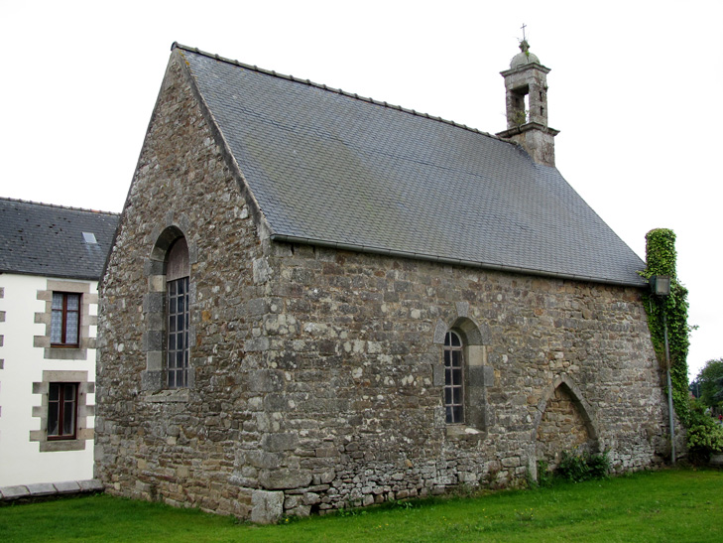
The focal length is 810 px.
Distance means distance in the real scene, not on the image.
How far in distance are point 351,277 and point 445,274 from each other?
1.87m

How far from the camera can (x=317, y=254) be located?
1095cm

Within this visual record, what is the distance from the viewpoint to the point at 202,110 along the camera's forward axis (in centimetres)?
1241

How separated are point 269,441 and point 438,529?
7.77 feet

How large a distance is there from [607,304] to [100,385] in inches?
372

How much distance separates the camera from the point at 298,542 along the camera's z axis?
28.7 feet

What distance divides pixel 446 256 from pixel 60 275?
1090 centimetres

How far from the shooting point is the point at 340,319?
11023mm

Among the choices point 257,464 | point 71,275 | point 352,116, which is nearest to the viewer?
point 257,464

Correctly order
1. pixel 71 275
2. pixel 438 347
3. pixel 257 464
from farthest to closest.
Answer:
pixel 71 275 > pixel 438 347 > pixel 257 464

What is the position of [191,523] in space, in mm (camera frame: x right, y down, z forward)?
(-2204, 3273, 10469)

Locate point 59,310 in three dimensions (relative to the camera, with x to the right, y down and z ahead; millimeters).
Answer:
(-7281, 931, 19391)

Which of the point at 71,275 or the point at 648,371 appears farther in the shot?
the point at 71,275

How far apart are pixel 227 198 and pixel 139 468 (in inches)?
188

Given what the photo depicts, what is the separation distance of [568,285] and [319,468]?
20.7ft

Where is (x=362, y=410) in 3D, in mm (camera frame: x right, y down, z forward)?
(14, 1896, 11000)

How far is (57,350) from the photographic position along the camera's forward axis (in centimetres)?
1900

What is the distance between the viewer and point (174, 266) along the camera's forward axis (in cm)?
1318

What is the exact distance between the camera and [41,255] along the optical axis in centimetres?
1930

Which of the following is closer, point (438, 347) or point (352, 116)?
point (438, 347)

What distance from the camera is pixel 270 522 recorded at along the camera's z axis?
991cm

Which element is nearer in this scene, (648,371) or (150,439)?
(150,439)

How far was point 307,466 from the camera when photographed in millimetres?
10336
